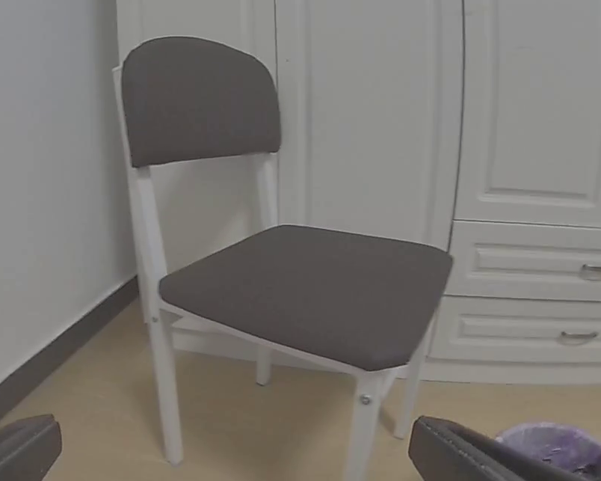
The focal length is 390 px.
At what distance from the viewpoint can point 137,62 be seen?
1.578ft

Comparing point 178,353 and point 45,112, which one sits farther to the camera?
point 178,353

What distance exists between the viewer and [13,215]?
2.447 ft

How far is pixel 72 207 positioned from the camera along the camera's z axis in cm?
95.6

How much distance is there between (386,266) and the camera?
1.993 feet

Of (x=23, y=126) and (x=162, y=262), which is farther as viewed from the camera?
(x=23, y=126)

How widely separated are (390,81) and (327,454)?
0.795 m

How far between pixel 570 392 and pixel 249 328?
3.262ft

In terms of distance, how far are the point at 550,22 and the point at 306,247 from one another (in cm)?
71.4

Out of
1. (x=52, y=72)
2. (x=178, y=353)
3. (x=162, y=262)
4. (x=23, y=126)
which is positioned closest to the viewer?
(x=162, y=262)

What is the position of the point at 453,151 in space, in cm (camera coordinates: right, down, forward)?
(33.5, -19.0, 82.1)

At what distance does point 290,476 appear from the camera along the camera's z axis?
707 mm

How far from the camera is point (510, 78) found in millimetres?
755

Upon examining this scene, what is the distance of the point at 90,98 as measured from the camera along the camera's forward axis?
3.223 ft

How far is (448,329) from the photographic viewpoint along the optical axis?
3.126ft

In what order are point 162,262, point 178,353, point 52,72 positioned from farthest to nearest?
point 178,353, point 52,72, point 162,262

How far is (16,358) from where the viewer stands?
2.499 feet

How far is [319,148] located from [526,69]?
1.597 feet

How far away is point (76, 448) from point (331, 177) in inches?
32.55

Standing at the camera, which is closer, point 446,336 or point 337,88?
point 337,88

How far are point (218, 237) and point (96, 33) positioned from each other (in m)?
0.740

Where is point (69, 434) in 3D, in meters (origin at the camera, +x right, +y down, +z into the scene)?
(-0.505, 0.447, 0.716)

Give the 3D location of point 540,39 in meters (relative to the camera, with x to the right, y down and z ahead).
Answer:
(0.526, -0.417, 0.719)
